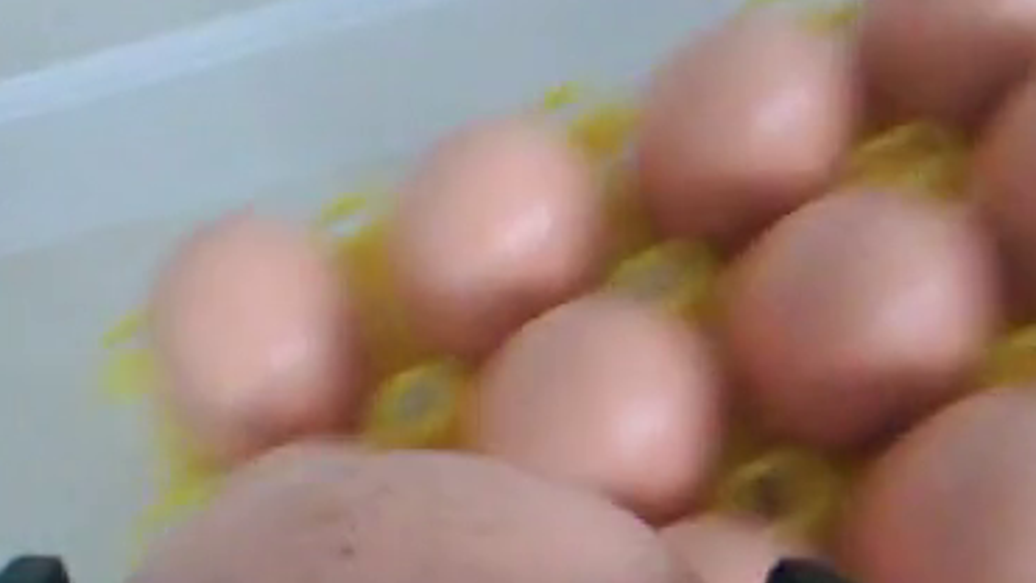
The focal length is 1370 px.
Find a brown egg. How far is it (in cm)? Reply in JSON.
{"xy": [858, 308], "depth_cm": 22.4}
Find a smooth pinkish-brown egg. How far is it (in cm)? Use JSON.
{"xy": [498, 224], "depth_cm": 25.5}
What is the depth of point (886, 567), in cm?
20.6
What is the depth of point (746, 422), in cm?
23.6
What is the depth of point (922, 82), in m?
0.26
